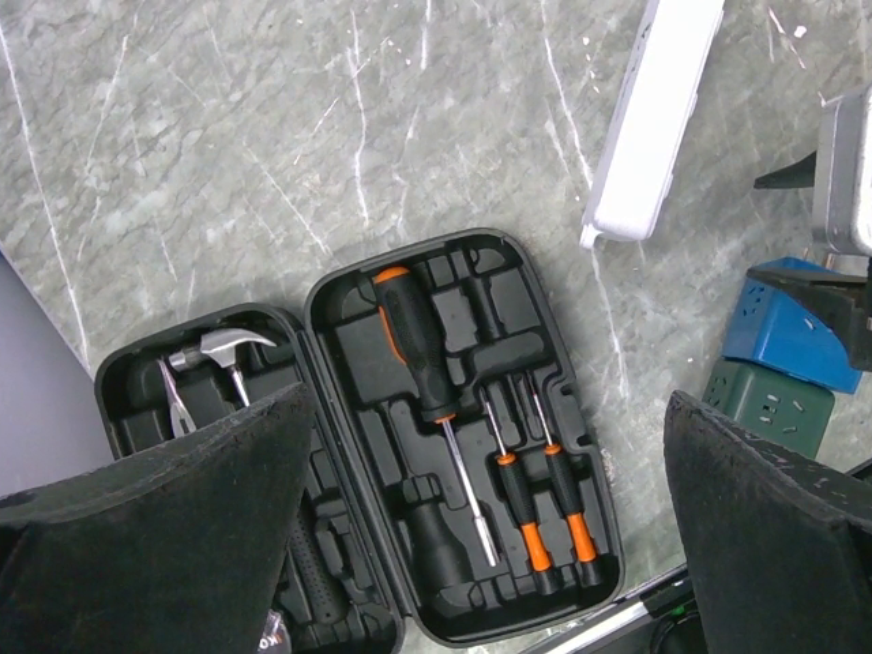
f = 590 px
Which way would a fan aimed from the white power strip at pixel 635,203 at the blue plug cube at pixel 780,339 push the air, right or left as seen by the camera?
right
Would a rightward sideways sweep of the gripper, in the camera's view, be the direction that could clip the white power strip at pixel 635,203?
yes
